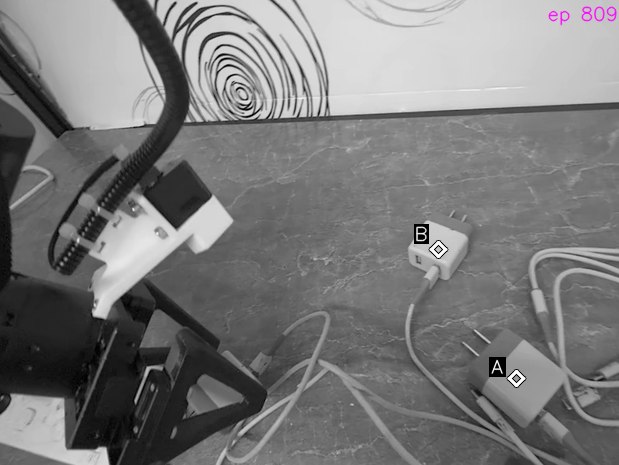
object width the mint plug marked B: 45 mm
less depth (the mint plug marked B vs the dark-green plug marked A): The dark-green plug
